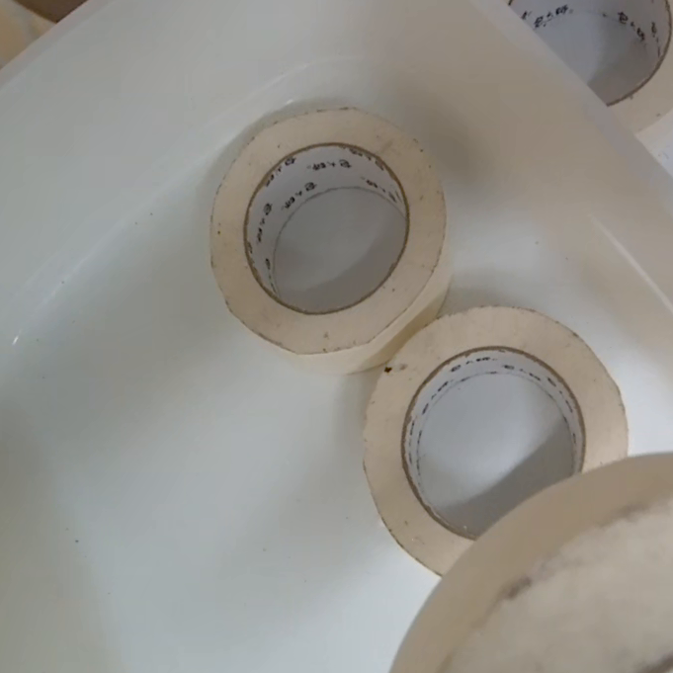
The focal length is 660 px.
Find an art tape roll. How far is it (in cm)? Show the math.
Pixel: (314, 154)
Endpoints: (210, 250), (445, 234)
Span in the image = √((445 - 210)² + (250 - 234)²) = 236 px
Physical span ≈ 11.2 cm
Distance = focal length · physical span / span in the image = 660 · 11.2 / 236 = 31.3 cm
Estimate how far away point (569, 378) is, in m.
0.287
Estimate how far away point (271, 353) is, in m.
0.342
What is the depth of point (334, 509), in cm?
32.6
